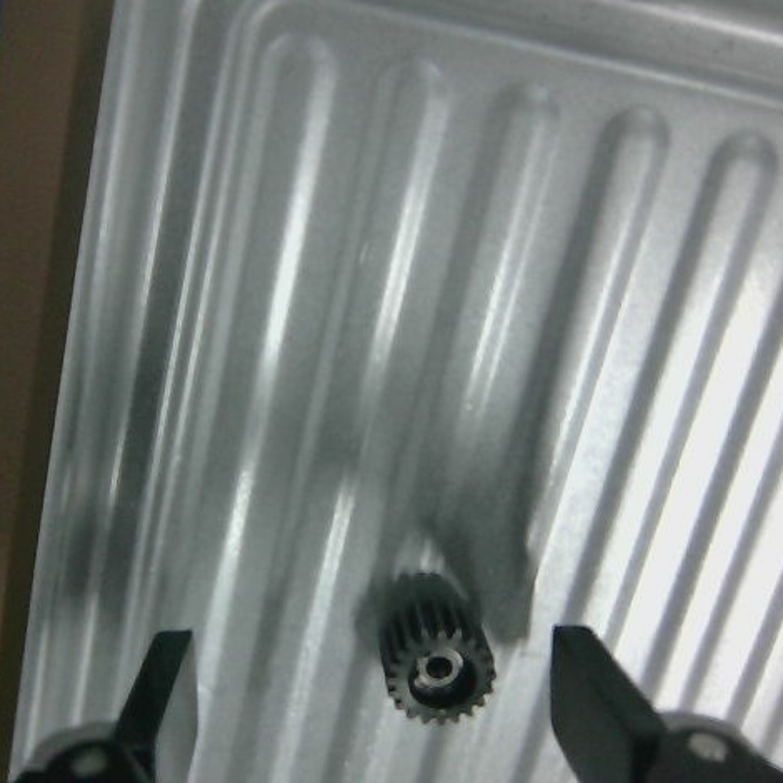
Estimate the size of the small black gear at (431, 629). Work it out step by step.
Physical span: about 2.8 cm
Edge pixels: (420, 573), (449, 720)
Span in pixels = sqrt((449 - 420)^2 + (720 - 573)^2) = 150 px
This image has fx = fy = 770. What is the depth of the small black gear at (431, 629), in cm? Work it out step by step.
Depth = focal length * physical span / span in pixels = 770 * 2.8 / 150 = 14.4 cm
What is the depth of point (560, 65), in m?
0.134
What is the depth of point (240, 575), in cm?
15.6
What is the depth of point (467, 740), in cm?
16.4
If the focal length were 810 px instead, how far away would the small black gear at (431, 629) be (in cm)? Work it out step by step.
Depth = focal length * physical span / span in pixels = 810 * 2.8 / 150 = 15.1 cm
